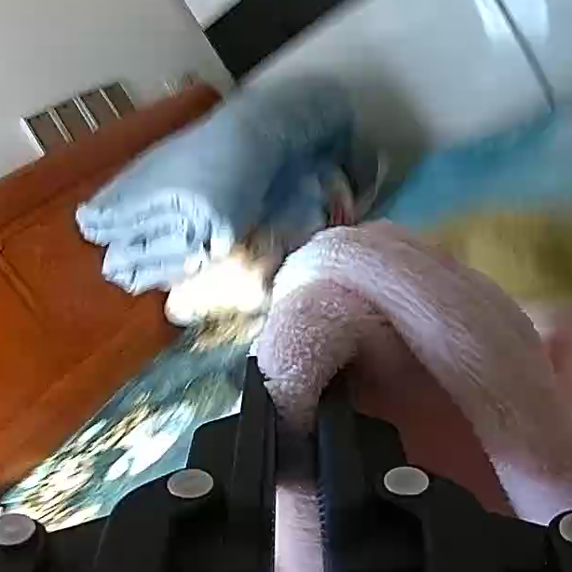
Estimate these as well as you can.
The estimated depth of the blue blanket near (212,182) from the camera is 118.3 centimetres.
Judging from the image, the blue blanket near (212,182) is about 79.3 centimetres long.
